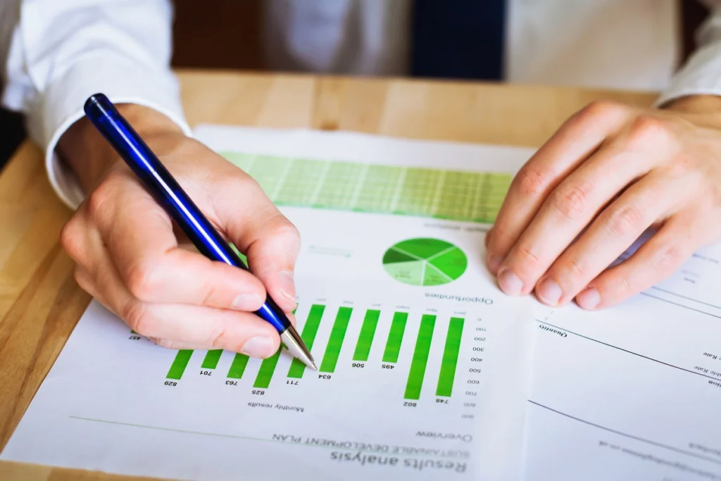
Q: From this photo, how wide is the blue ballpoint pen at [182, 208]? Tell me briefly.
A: Roughly 0.4 inches.
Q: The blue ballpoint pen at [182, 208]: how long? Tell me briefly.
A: I make the blue ballpoint pen at [182, 208] about 5.2 inches.
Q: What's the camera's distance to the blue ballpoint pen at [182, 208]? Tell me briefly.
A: 16.1 inches.
